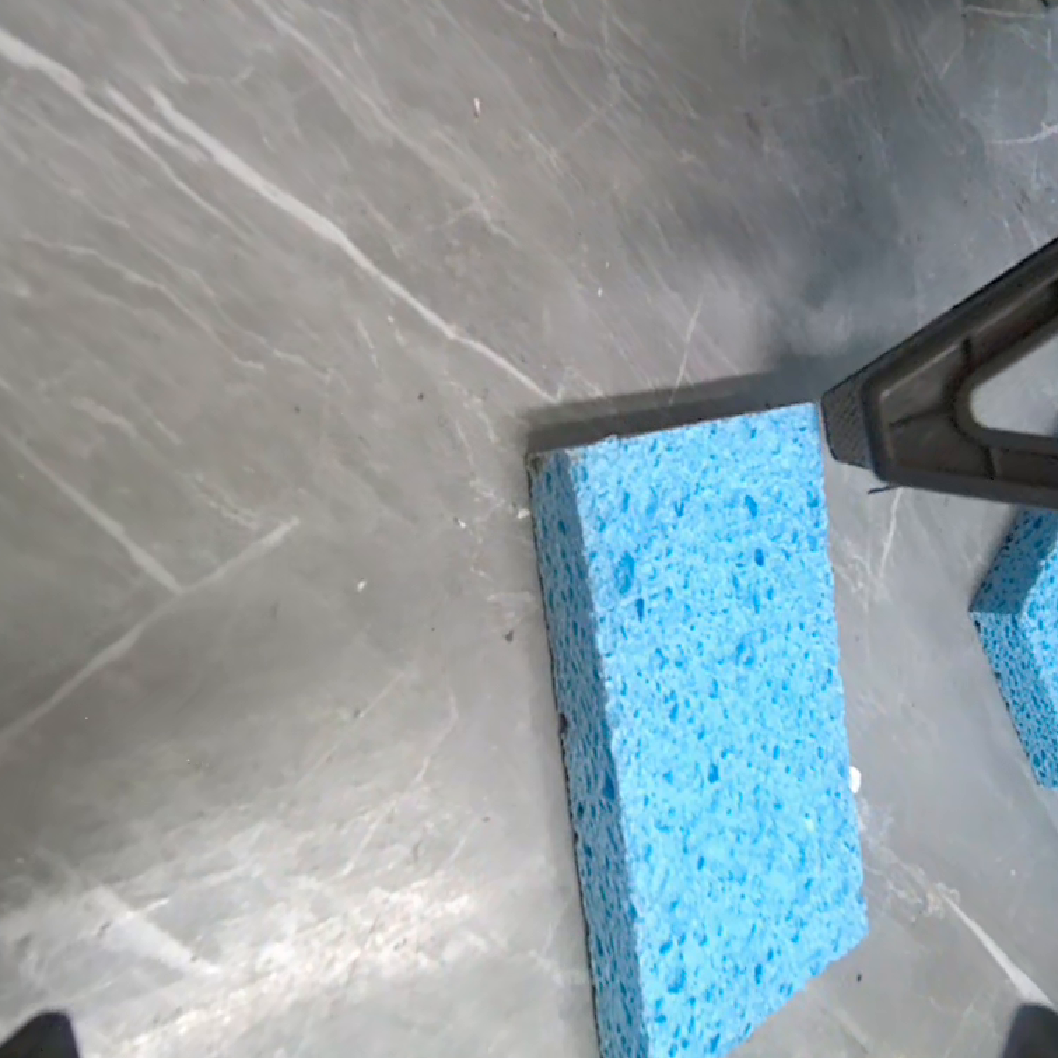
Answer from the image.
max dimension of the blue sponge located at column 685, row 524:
0.12 m
